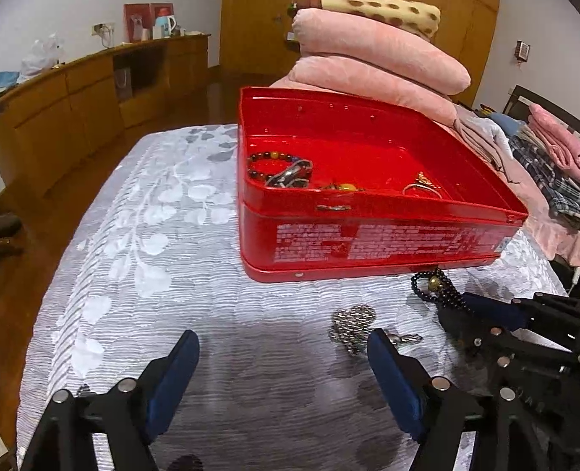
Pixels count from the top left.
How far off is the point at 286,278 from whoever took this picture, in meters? 0.16 m
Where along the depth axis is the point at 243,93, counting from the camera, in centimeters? 26 cm
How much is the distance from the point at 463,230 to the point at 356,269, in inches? 3 in
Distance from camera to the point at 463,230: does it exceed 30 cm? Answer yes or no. No
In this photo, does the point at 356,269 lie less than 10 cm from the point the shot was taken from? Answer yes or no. No
